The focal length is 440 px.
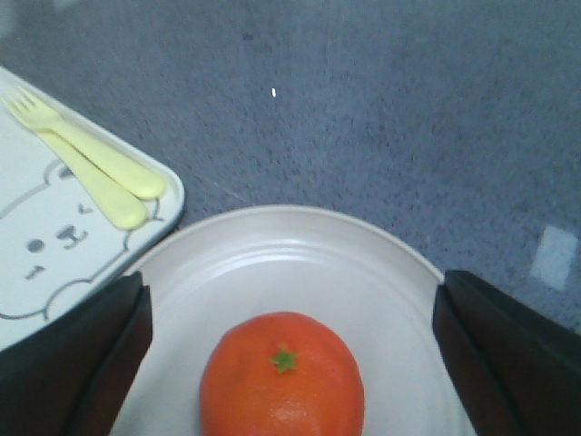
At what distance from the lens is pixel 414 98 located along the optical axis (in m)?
0.383

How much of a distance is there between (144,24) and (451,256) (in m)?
0.373

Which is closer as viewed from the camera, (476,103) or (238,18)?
(476,103)

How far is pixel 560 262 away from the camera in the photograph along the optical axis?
0.273m

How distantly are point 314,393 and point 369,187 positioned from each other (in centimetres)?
17.3

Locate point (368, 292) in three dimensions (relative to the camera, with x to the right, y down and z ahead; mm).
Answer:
(43, 52, 247)

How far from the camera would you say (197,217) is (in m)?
0.289

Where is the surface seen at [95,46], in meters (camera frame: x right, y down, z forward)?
(-0.185, -0.143, 0.425)

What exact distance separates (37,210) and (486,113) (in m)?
0.341

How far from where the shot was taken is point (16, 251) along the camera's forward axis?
26.5 cm

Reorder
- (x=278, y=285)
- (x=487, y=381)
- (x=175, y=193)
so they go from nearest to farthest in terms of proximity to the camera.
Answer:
(x=487, y=381) → (x=278, y=285) → (x=175, y=193)

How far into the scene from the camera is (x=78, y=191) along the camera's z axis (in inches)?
11.71

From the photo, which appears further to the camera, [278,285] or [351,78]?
[351,78]

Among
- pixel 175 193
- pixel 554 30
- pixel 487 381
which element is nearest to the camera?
pixel 487 381

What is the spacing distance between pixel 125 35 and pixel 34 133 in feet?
0.509

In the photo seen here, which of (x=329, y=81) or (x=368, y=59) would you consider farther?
(x=368, y=59)

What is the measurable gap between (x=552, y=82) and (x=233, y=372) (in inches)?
15.14

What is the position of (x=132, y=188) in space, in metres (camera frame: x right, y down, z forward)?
(-0.103, -0.006, 0.290)

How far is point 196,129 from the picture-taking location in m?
0.349

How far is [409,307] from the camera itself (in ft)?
0.781

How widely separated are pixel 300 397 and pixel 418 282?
10.3cm

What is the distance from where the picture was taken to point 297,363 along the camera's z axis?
171 mm

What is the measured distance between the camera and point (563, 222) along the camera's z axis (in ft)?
0.961
